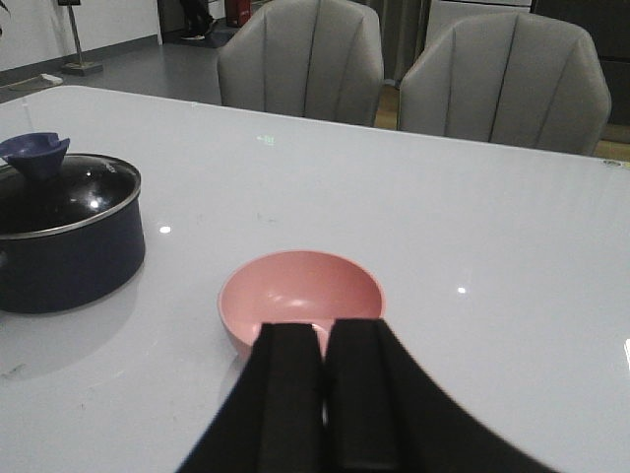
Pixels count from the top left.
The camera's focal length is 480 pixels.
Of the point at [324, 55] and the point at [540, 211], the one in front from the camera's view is the point at [540, 211].
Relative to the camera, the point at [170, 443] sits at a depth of 34.2 centimeters.
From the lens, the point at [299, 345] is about 10.4 centimeters away.
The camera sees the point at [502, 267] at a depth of 54.0 centimeters.
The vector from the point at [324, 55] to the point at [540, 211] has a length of 90.4 centimeters.
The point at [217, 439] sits 7.6 centimeters from the camera.
